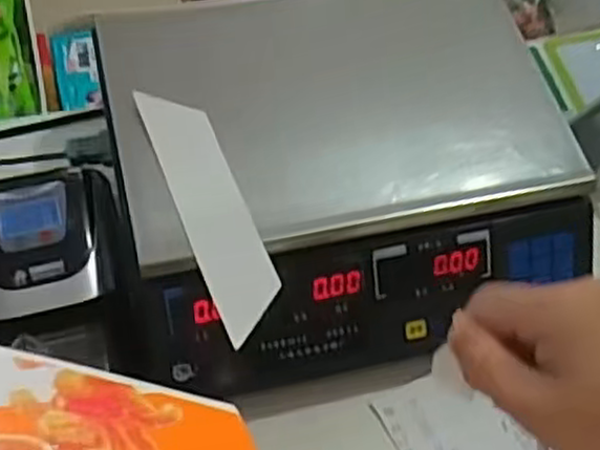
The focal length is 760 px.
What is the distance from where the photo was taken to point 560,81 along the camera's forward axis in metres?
0.772

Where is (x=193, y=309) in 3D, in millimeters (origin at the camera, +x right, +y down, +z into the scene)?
(-76, 60, 541)

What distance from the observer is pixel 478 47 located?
0.626 metres

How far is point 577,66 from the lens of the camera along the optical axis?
2.535 feet

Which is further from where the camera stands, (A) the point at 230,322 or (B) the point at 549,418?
(A) the point at 230,322

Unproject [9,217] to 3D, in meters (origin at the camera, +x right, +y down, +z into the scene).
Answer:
(-0.217, -0.006, 0.569)

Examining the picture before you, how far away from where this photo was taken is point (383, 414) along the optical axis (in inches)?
23.30

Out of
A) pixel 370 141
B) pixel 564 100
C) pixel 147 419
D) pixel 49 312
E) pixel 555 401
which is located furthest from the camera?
pixel 564 100

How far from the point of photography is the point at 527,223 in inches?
22.63

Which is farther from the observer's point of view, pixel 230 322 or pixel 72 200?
pixel 72 200

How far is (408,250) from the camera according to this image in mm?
560

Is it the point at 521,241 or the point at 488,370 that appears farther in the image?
the point at 521,241

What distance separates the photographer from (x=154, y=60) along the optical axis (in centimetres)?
61.0

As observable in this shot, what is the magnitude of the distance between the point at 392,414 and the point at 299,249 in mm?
154

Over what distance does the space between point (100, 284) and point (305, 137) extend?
0.200 m

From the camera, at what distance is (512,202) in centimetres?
57.0

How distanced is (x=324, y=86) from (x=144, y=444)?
1.444ft

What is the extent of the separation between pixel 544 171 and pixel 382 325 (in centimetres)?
16.7

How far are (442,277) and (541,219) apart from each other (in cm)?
8.7

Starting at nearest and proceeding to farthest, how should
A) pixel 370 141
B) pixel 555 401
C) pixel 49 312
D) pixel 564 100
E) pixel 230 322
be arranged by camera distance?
pixel 555 401 < pixel 230 322 < pixel 49 312 < pixel 370 141 < pixel 564 100

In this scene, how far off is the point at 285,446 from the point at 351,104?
0.280m

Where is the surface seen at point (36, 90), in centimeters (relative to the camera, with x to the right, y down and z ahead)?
(-27.8, -14.2, 80.5)

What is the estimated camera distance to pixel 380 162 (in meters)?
0.611
